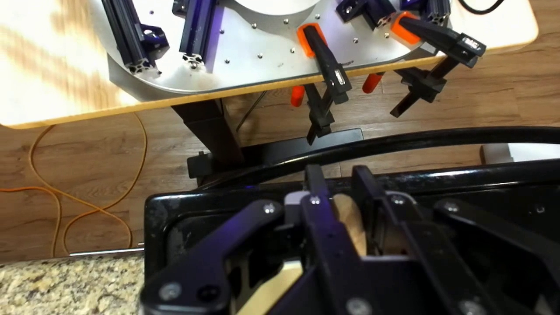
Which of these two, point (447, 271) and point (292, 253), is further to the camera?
point (292, 253)

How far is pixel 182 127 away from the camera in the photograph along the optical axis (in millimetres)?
1285

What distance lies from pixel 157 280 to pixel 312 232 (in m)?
0.046

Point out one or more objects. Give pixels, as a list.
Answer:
- handle (351, 221)

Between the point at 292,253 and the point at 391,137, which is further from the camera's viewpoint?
the point at 391,137

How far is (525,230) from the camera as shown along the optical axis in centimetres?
10.8

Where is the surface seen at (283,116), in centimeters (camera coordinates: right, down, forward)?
(0.5, -17.0, 129.8)

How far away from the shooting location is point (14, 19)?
1.292 ft

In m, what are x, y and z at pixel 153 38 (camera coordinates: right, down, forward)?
(-0.147, -0.137, 0.368)

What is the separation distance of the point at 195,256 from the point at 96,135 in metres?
1.373

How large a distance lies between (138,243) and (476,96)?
1.487 m

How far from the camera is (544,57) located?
1409 mm

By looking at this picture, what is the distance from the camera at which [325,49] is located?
0.361 metres

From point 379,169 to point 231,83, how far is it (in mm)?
1014

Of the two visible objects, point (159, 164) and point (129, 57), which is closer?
point (129, 57)

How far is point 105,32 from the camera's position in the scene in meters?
0.384

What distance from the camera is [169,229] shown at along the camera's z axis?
32.7 centimetres

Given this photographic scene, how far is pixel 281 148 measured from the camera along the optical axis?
118.4cm
